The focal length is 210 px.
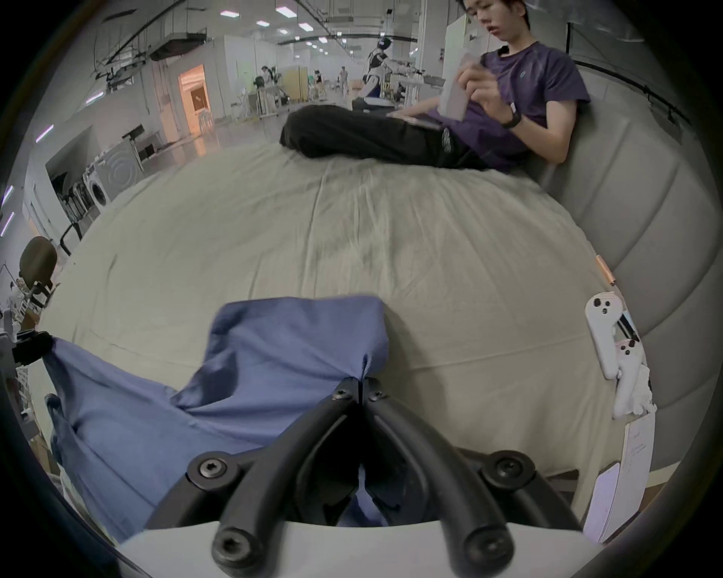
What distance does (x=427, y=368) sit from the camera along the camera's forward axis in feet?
0.62

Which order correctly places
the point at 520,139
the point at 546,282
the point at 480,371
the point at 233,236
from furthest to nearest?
the point at 520,139 > the point at 233,236 > the point at 546,282 > the point at 480,371

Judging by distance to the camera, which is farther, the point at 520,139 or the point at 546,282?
the point at 520,139

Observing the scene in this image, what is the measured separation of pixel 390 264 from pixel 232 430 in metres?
0.24

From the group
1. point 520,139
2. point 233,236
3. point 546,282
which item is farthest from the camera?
point 520,139

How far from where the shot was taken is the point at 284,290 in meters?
0.24

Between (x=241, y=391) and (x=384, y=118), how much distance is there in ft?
1.93

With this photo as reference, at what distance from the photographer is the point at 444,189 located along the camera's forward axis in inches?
15.07

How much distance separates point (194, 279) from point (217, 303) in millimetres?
75

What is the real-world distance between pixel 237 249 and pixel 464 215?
37.5cm

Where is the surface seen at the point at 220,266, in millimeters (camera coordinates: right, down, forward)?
(-203, -32, 264)

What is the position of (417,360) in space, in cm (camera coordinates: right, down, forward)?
(5.4, 6.9, 19.5)

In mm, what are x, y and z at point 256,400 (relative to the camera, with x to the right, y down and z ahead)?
(-84, 89, 144)

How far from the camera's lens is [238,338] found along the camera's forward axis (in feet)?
0.61

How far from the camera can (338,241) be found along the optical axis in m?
0.29

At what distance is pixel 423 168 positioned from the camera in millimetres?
445

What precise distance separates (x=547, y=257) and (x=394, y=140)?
40.9 centimetres

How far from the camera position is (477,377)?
182 mm

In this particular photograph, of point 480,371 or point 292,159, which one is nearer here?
point 480,371

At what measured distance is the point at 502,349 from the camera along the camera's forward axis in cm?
19.7

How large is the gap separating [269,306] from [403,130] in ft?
1.59

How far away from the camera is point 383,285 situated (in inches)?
9.69
